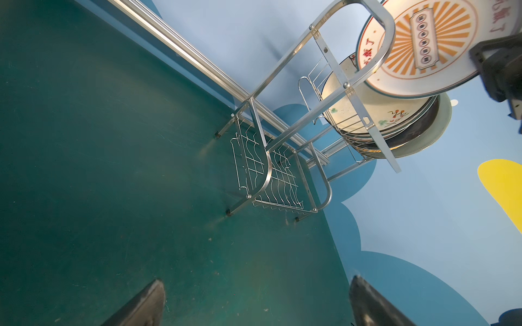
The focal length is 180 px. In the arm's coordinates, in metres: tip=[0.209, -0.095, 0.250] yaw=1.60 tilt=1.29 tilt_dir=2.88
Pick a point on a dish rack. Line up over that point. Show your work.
Dish rack: pixel (268, 169)
Spot straight below the gripper: (120, 322)
Offset right in the image ~ 0.124 m
Offset up in the image ~ 0.216 m
Image right, in the arm's axes = (cos(yaw), sin(yaw)) = (cos(1.60), sin(1.60)) = (-0.029, 1.000)
Image up, in the arm's axes = (-sin(yaw), cos(yaw)) = (-1.000, -0.029)
Move = offset right * image right + offset up * image up = 0.124 * (-0.029, 1.000) + 0.216 * (-1.000, -0.029) = (-0.220, 0.118) m
Target = tip + move = (0.209, -0.095) + (-0.220, 0.118) = (-0.011, 0.023) m
Distance to move = sqrt((-0.220)**2 + 0.118**2) = 0.250 m
Lined up already (within 0.02 m)? 0.250 >= 0.02, so no
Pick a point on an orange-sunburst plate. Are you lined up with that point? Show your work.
Orange-sunburst plate: pixel (418, 42)
Spot straight below the gripper: (120, 322)
Offset right in the image ~ 0.183 m
Offset up in the image ~ 0.325 m
Image right, in the arm's axes = (cos(yaw), sin(yaw)) = (cos(1.60), sin(1.60)) = (-0.029, 1.000)
Image up, in the arm's axes = (-sin(yaw), cos(yaw)) = (-1.000, -0.029)
Move = offset right * image right + offset up * image up = 0.183 * (-0.029, 1.000) + 0.325 * (-1.000, -0.029) = (-0.330, 0.174) m
Target = tip + move = (0.209, -0.095) + (-0.330, 0.174) = (-0.121, 0.079) m
Distance to move = sqrt((-0.330)**2 + 0.174**2) = 0.373 m
Lined up (within 0.02 m)? 0.373 >= 0.02, so no
